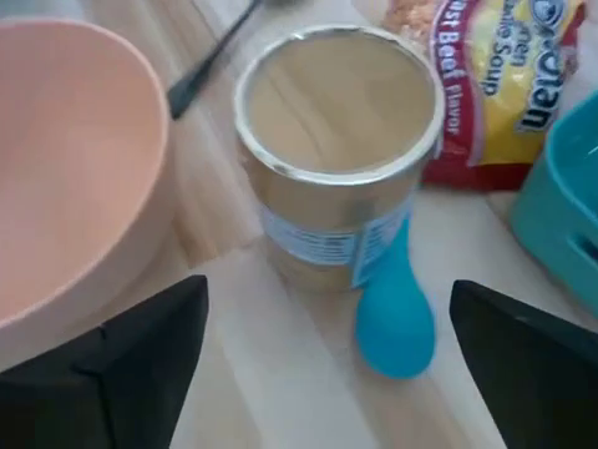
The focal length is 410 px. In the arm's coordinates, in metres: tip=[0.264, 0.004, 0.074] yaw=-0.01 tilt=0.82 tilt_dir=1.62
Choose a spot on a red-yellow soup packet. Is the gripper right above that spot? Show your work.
Red-yellow soup packet: at (506, 89)
Spot straight below the gripper: (328, 352)
Offset right in the picture ≈ 0.088 m
Offset up in the picture ≈ 0.112 m
Picture right, in the arm's axes = (cos(yaw), sin(yaw)) = (cos(-0.01), sin(-0.01)) = (1.000, -0.010)
Picture up, in the arm's axes = (-sin(yaw), cos(yaw)) = (0.010, 1.000)
Move = offset right · picture right + offset up · picture up = 0.088 · (1.000, -0.010) + 0.112 · (0.010, 1.000) = (0.089, 0.111) m
Target = tip + move = (0.264, 0.004) + (0.089, 0.111) = (0.353, 0.115) m
Distance to move = √(0.089² + 0.111²) = 0.142 m
Lined up (within 0.02 m)? 0.142 ≥ 0.02, so no
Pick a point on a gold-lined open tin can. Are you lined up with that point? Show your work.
Gold-lined open tin can: at (338, 150)
Spot straight below the gripper: (328, 352)
Offset right in the picture ≈ 0.003 m
Offset up in the picture ≈ 0.036 m
Picture right, in the arm's axes = (cos(yaw), sin(yaw)) = (cos(-0.01), sin(-0.01)) = (1.000, -0.010)
Picture up, in the arm's axes = (-sin(yaw), cos(yaw)) = (0.010, 1.000)
Move = offset right · picture right + offset up · picture up = 0.003 · (1.000, -0.010) + 0.036 · (0.010, 1.000) = (0.003, 0.036) m
Target = tip + move = (0.264, 0.004) + (0.003, 0.036) = (0.267, 0.040) m
Distance to move = √(0.003² + 0.036²) = 0.036 m
Lined up (within 0.02 m)? 0.036 ≥ 0.02, so no
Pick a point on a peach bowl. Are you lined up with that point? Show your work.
Peach bowl: at (8, 175)
Spot straight below the gripper: (328, 352)
Offset right in the picture ≈ -0.170 m
Offset up in the picture ≈ 0.089 m
Picture right, in the arm's axes = (cos(yaw), sin(yaw)) = (cos(-0.01), sin(-0.01)) = (1.000, -0.010)
Picture up, in the arm's axes = (-sin(yaw), cos(yaw)) = (0.010, 1.000)
Move = offset right · picture right + offset up · picture up = -0.170 · (1.000, -0.010) + 0.089 · (0.010, 1.000) = (-0.169, 0.091) m
Target = tip + move = (0.264, 0.004) + (-0.169, 0.091) = (0.095, 0.095) m
Distance to move = √((-0.169)² + 0.091²) = 0.192 m
Lined up (within 0.02 m)? 0.192 ≥ 0.02, so no
